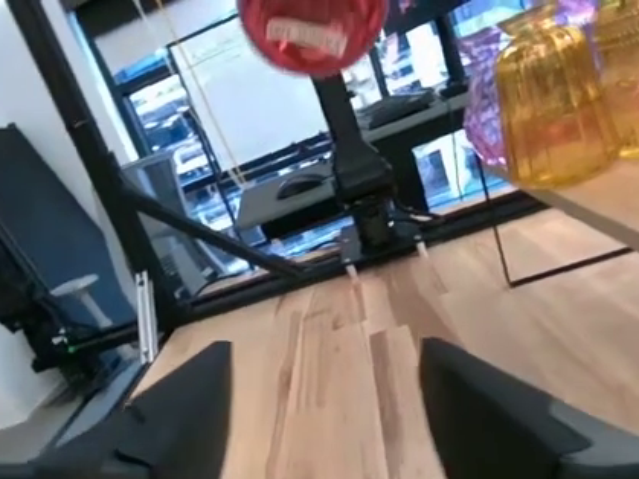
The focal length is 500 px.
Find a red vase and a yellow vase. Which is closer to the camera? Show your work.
Red vase: pixel (313, 35), depth: about 21.9 cm
Yellow vase: pixel (557, 127), depth: about 30.1 cm
Comparison: 21.9 < 30.1
Closer: red vase
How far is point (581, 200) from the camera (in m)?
0.285
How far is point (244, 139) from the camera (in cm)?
340.6
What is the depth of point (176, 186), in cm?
204.4
